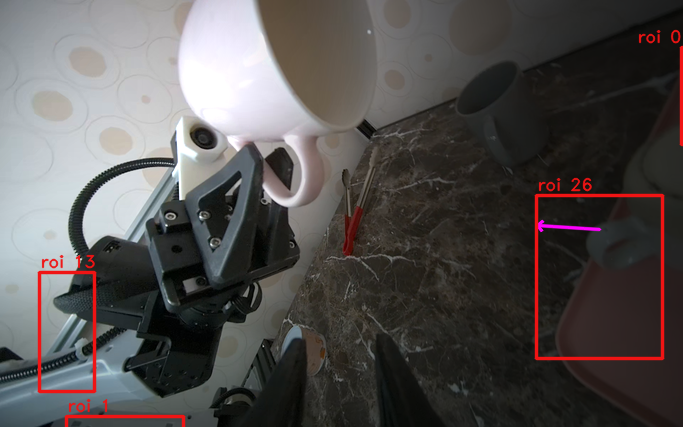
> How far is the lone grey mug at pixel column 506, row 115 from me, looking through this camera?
About 30 centimeters
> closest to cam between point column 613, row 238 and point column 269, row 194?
Point column 269, row 194
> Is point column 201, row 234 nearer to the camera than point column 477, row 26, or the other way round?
Point column 201, row 234
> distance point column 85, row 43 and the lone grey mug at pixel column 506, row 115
About 82 centimeters
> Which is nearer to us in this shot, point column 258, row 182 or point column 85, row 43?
Point column 258, row 182
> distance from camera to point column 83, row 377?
About 23 centimeters
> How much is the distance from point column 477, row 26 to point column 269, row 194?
About 52 centimeters
